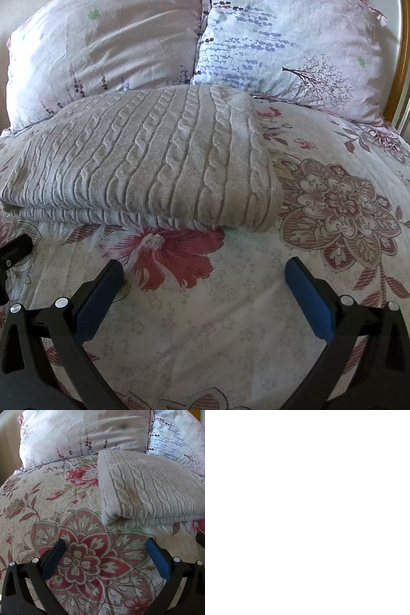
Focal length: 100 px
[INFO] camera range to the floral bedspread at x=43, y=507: 16 centimeters
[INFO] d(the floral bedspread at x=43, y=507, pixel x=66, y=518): 6 centimeters
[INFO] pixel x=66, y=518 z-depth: 14 centimeters
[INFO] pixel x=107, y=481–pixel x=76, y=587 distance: 13 centimeters
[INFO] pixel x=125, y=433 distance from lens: 24 centimeters
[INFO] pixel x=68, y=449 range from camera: 26 centimeters
